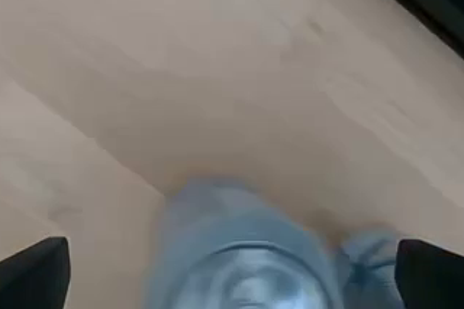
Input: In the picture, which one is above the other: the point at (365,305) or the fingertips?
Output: The fingertips appear above the point at (365,305) in the picture.
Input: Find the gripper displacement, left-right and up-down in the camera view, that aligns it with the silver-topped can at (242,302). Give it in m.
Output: I'd say 0.006 meters to the right and 0.029 meters down.
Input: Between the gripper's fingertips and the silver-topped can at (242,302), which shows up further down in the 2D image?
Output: The silver-topped can at (242,302) is further down in the 2D image.
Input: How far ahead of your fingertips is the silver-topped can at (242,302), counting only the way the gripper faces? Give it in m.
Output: Close to 0.019 meters.
